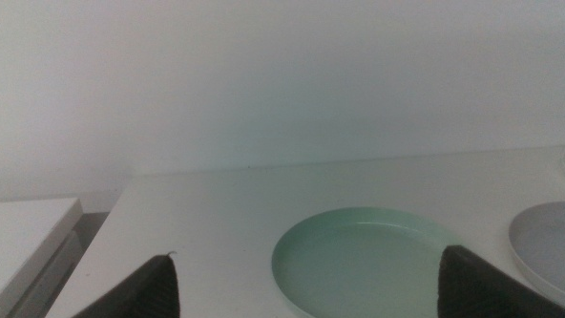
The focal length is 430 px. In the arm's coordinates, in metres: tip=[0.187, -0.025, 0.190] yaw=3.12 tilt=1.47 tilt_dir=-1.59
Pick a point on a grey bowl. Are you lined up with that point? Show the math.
Grey bowl: pixel (561, 250)
Spot straight below the gripper: below the picture
Offset right in the picture ≈ 0.259 m
Offset up in the picture ≈ 0.256 m
Picture right, in the arm's axes = (cos(yaw), sin(yaw)) = (cos(3.12), sin(3.12)) = (-1.000, 0.022)
Picture up, in the arm's axes = (-sin(yaw), cos(yaw)) = (-0.022, -1.000)
Move = offset right * picture right + offset up * picture up = 0.259 * (-1.000, 0.022) + 0.256 * (-0.022, -1.000) = (-0.265, -0.250) m
New position = tip + move = (0.187, -0.025) + (-0.265, -0.250) = (-0.078, -0.275) m
Length of the move = sqrt((-0.265)^2 + (-0.250)^2) = 0.364 m
Lined up (within 0.02 m)? 0.364 >= 0.02, so no
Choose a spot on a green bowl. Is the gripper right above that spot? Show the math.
Green bowl: pixel (366, 270)
Spot straight below the gripper: below the picture
Offset right in the picture ≈ 0.063 m
Offset up in the picture ≈ 0.234 m
Picture right, in the arm's axes = (cos(yaw), sin(yaw)) = (cos(3.12), sin(3.12)) = (-1.000, 0.022)
Picture up, in the arm's axes = (-sin(yaw), cos(yaw)) = (-0.022, -1.000)
Move = offset right * picture right + offset up * picture up = 0.063 * (-1.000, 0.022) + 0.234 * (-0.022, -1.000) = (-0.068, -0.233) m
New position = tip + move = (0.187, -0.025) + (-0.068, -0.233) = (0.119, -0.258) m
Length of the move = sqrt((-0.068)^2 + (-0.233)^2) = 0.243 m
Lined up (within 0.02 m)? 0.243 >= 0.02, so no
